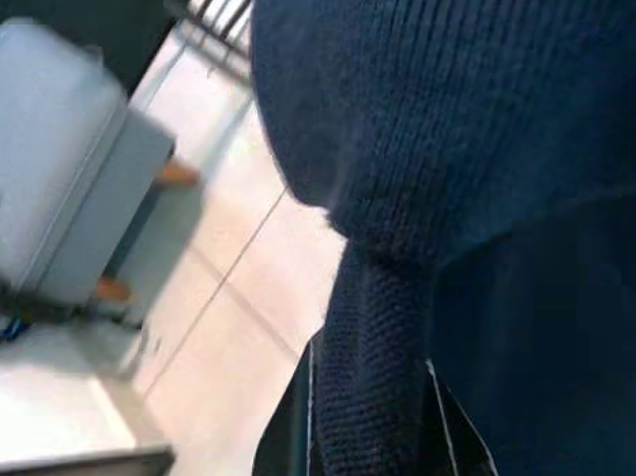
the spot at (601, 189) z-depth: 76 mm
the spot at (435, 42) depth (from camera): 63 mm
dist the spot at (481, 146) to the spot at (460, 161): 3 mm
